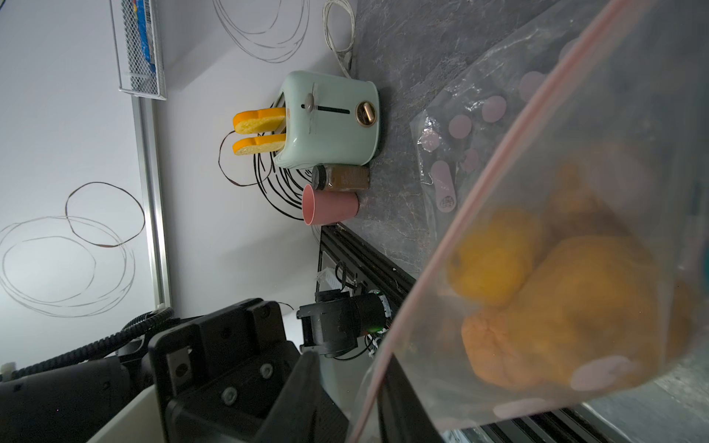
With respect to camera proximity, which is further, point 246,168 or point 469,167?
point 246,168

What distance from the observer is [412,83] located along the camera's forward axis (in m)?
0.374

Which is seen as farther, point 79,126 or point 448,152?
point 79,126

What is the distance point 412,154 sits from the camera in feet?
1.241

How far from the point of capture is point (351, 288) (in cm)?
55.7

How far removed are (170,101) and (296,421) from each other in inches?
23.11

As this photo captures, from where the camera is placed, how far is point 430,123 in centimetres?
33.1

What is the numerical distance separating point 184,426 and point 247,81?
0.565 metres

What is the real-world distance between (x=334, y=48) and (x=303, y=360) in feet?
1.968

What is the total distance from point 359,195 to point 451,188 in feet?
0.763

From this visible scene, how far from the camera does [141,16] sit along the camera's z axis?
1.195 ft

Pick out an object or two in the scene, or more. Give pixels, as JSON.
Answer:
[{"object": "potatoes", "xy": [555, 307]}]

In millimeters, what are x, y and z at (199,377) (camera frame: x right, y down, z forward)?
(-81, 80, 135)

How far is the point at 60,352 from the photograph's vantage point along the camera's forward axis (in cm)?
51.4

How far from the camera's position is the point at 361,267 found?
1.699 feet

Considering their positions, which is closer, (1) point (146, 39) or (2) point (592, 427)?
(2) point (592, 427)

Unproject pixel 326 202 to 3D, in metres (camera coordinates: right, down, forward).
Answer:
(-0.041, -0.031, 0.471)

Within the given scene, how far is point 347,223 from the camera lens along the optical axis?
57.2cm
